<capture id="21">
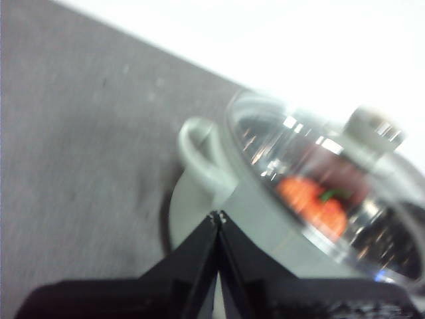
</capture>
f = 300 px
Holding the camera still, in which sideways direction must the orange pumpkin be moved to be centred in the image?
left
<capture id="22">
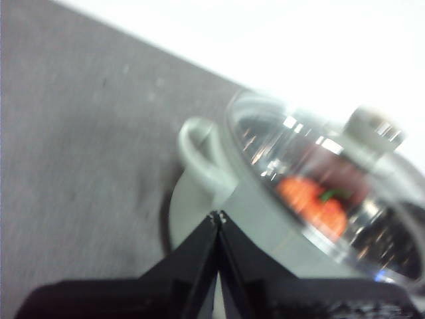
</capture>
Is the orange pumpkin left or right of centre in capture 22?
right
